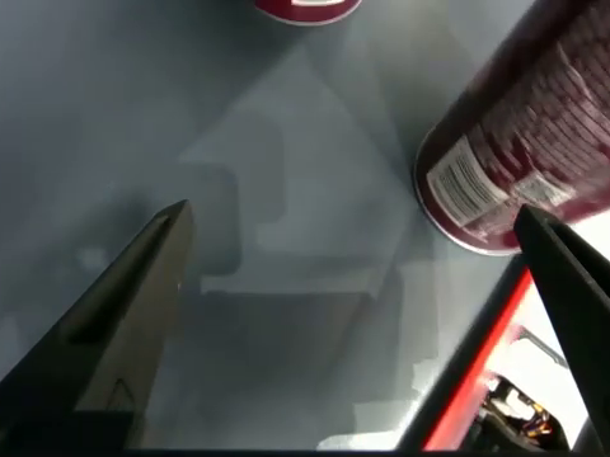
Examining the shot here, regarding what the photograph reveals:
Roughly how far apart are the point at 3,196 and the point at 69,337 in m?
0.104

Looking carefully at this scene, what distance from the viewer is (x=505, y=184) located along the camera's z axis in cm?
12.7

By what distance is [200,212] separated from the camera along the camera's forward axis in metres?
0.159

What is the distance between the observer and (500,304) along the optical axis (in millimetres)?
165

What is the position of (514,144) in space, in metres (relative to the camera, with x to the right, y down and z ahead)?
(0.059, -0.024, 0.114)

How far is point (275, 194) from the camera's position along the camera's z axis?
6.46 inches

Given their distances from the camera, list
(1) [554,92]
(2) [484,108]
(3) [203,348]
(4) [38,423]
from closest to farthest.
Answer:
(4) [38,423] < (1) [554,92] < (2) [484,108] < (3) [203,348]

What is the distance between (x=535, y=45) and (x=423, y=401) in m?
0.121

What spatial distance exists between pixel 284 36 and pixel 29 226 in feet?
0.416

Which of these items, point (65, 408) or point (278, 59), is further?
point (278, 59)

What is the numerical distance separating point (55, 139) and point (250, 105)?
7.5 cm

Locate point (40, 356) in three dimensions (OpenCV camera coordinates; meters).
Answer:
(-0.046, 0.023, 0.075)

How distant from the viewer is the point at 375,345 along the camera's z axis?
0.150 metres

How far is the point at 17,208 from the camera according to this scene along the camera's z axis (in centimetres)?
15.3

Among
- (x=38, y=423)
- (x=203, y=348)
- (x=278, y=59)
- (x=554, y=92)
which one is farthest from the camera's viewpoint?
(x=278, y=59)

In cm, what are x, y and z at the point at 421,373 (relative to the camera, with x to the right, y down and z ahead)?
(4.3, 5.4, 15.1)

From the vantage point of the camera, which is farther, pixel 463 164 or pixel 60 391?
pixel 463 164

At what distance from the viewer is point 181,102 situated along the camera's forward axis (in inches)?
6.77

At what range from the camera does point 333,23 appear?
0.627 ft

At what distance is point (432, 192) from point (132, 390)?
12.2 cm

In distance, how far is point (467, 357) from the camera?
157mm

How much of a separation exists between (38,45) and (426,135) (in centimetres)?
16.2

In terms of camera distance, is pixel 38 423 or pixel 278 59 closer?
pixel 38 423
